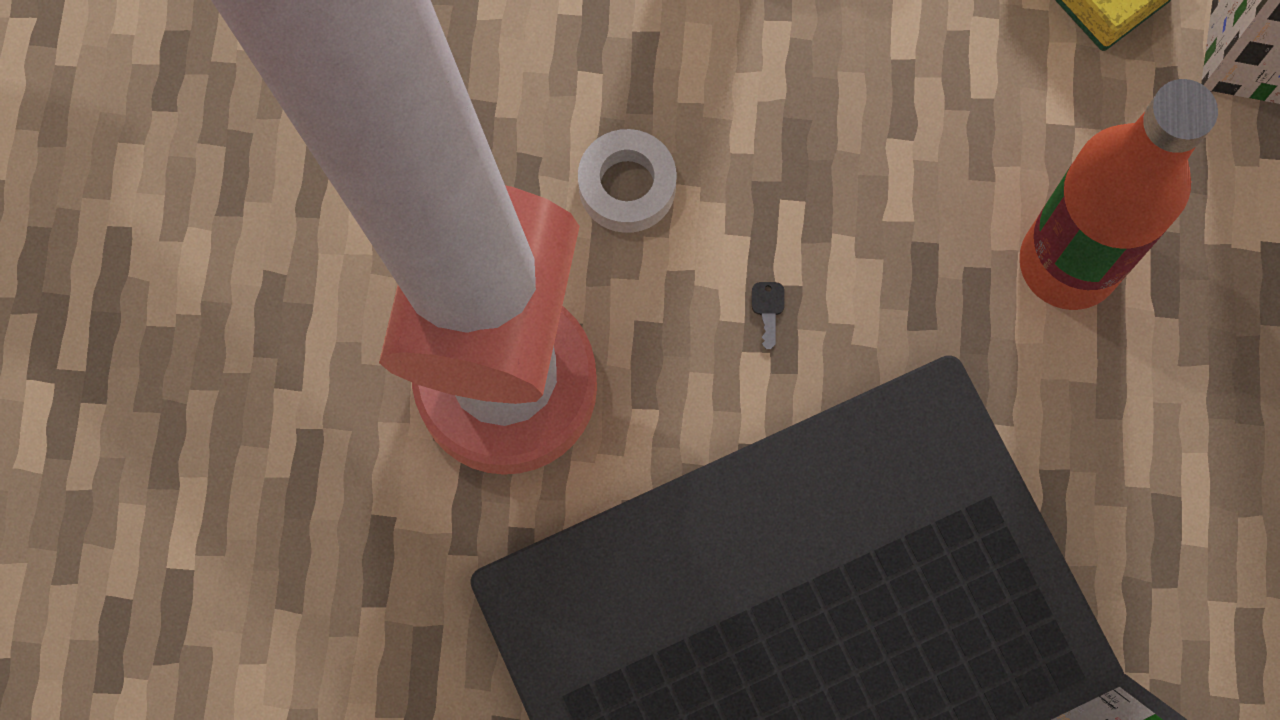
Distance from camera: which is greater, the key at [768, 308] or the bottle at [1117, 199]?

The key.

Determine whether point [1137, 189] or point [1194, 191] is closer to the camera.

Point [1137, 189].

How far away from the viewer does point [1229, 51] sit?

1039 mm.

depth from camera for point [537, 649]

996 mm.

Find the depth of point [789, 548].

1011 mm.

